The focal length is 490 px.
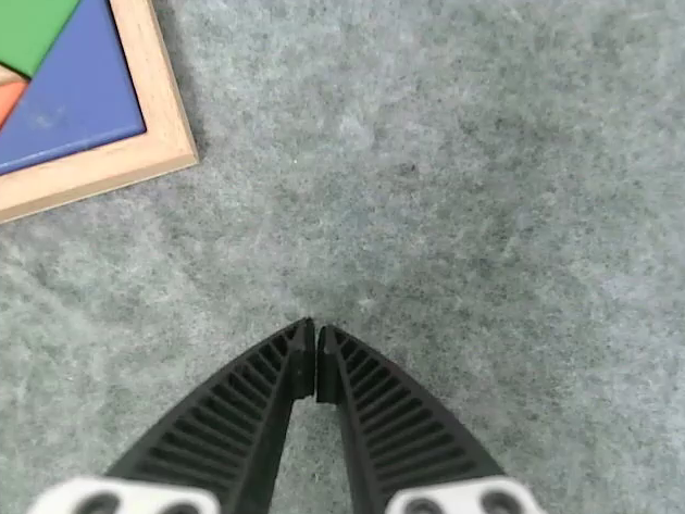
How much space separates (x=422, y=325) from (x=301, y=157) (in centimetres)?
6.0

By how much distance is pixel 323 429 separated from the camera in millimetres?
136

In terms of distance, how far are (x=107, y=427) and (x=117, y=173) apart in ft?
0.230

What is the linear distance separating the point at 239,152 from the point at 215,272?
0.118 feet

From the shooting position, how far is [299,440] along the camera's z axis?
0.135 metres

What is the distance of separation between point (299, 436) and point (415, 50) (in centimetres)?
11.6

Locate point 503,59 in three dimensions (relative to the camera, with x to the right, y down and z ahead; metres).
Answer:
(0.048, -0.059, 0.147)

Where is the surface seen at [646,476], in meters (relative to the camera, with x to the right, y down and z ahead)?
(0.082, 0.059, 0.135)

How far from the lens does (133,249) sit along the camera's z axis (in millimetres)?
142

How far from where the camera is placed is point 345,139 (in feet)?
0.477

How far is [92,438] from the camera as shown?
0.445ft

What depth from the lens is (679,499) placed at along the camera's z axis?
134 mm

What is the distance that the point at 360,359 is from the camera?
0.116 m

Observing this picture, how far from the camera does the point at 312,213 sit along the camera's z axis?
143mm

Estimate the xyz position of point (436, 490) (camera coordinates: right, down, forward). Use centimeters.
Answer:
(1.4, 3.4, 7.4)

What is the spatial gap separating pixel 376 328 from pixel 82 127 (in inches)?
3.94

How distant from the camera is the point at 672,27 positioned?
0.486ft

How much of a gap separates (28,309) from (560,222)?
0.153 metres
